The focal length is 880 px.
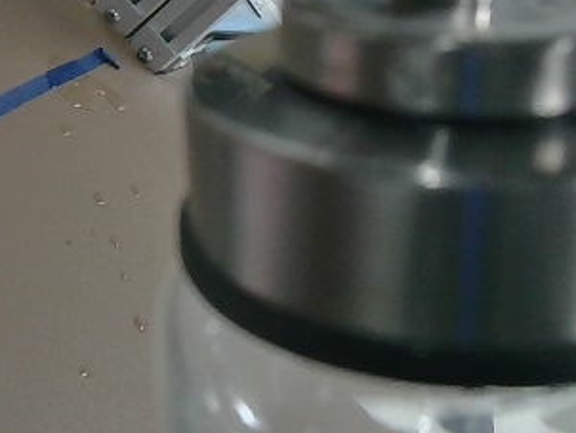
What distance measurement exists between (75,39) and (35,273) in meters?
0.198

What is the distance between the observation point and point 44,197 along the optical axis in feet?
1.423

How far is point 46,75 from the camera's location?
1.630ft

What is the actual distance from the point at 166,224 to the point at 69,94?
0.092 metres

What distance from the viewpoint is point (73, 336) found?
0.394m

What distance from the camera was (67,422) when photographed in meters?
0.362

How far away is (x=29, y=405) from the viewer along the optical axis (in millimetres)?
352

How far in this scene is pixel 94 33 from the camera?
0.562m

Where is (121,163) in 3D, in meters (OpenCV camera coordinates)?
(-0.095, -0.031, 0.506)

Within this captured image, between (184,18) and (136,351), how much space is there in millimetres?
240

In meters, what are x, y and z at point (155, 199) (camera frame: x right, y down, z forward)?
(-0.076, -0.010, 0.509)

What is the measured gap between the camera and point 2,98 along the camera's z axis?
0.453 metres

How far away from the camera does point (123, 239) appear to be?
46.4 cm

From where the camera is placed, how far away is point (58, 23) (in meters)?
0.538

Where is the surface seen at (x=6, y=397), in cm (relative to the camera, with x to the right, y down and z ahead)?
(-10.7, 6.9, 34.5)
